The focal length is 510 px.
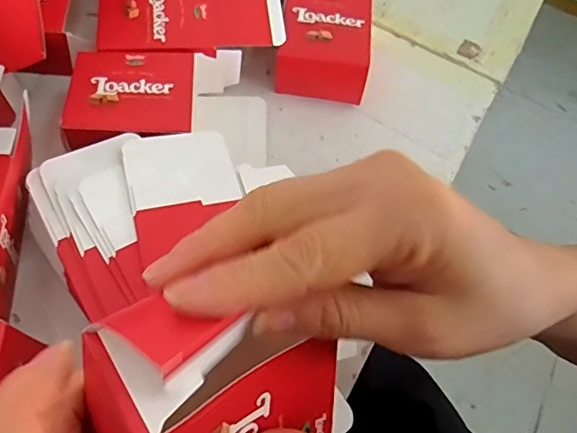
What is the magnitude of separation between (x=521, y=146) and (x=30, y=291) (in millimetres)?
1436

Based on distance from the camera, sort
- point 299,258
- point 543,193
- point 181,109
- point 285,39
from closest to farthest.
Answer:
1. point 299,258
2. point 181,109
3. point 285,39
4. point 543,193

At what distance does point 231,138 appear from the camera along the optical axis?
0.442m

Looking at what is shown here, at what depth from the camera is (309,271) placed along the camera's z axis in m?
0.152

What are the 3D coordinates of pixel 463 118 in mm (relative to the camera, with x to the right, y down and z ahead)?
(165, -94, 497)

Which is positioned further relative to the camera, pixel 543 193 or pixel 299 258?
pixel 543 193

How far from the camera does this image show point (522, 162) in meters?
1.412

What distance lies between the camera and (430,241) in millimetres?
154

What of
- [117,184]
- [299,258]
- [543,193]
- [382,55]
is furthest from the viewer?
[543,193]

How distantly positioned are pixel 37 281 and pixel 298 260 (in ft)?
0.949

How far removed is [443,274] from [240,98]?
0.337m

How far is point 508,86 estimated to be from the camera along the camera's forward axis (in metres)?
1.541

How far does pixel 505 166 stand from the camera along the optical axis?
137.9 centimetres

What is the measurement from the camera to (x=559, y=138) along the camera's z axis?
4.848 feet

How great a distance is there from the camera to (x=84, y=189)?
0.341m

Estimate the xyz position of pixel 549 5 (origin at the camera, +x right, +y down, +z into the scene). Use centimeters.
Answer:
(84.4, -69.0, 171.3)

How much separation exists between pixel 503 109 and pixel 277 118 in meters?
1.253

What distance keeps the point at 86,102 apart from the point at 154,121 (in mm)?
56

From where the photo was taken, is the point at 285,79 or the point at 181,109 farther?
the point at 285,79

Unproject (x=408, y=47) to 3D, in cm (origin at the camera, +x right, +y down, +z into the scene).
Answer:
(12.2, -17.4, 52.7)

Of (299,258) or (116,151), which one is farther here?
(116,151)

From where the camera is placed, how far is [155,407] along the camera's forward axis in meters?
0.146

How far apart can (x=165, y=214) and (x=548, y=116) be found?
146.2 centimetres
